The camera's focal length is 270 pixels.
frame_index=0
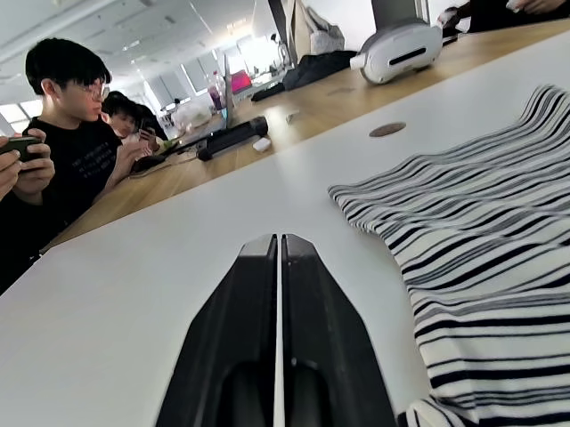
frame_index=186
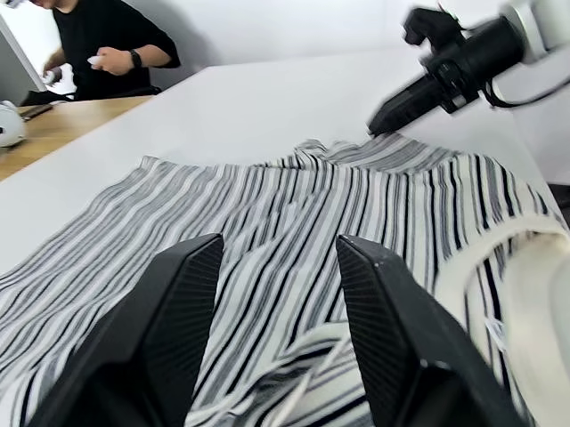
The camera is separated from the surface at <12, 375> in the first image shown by 25 centimetres.
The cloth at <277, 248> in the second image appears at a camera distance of 22 centimetres.
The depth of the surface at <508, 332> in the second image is 15 centimetres.
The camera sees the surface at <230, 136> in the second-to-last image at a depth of 69 centimetres.
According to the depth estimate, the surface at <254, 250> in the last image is 22 centimetres from the camera.
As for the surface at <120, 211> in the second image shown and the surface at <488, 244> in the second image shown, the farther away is the surface at <120, 211> in the second image shown.
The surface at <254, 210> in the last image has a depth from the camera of 26 centimetres.
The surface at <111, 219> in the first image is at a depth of 59 centimetres.
